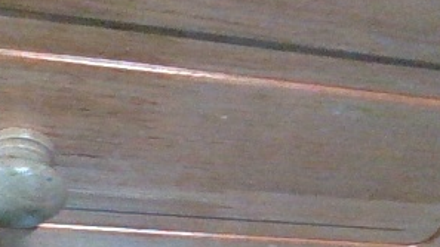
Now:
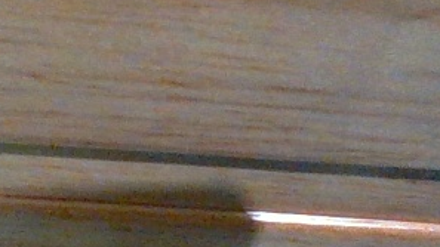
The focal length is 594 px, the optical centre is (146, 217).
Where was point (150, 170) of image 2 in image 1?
moved
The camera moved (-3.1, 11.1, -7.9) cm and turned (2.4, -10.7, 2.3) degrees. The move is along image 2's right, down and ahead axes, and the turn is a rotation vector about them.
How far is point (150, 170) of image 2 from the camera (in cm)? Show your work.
Match in image 1: it moved, so can't triangulate
Depth by eye ≈ 7.3 cm
